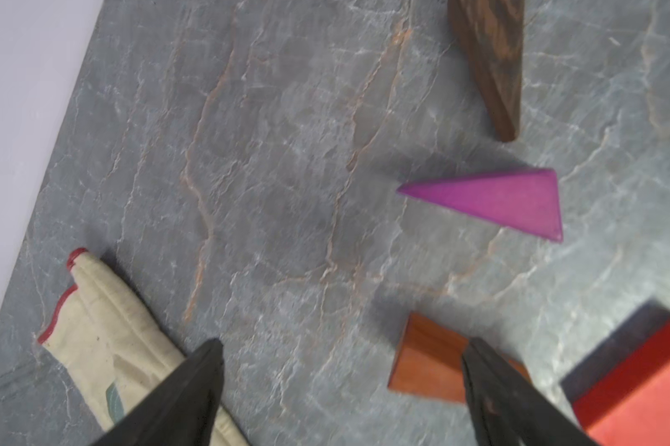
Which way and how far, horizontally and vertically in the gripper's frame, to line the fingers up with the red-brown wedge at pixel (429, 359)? Right 40 millimetres; down 30 millimetres
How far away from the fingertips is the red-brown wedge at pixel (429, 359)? Approx. 53 millimetres
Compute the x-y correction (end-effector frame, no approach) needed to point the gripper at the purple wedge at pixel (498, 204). Right 63 millimetres; up 35 millimetres
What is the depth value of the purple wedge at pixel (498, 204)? Approx. 111 millimetres
